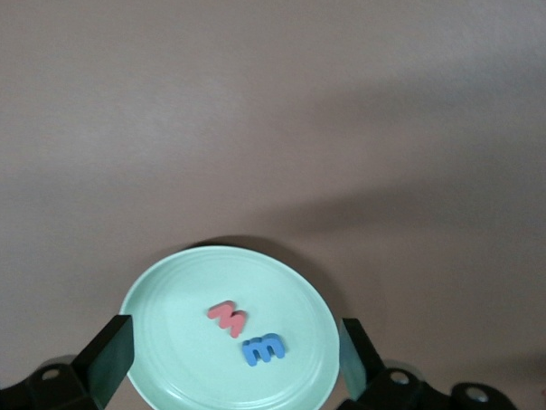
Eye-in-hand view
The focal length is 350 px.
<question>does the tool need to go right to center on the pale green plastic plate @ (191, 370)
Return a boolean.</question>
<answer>False</answer>
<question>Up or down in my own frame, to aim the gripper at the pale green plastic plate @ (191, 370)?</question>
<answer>Go down.</answer>
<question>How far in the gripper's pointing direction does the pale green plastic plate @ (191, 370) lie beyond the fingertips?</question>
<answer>The pale green plastic plate @ (191, 370): 170 mm.</answer>
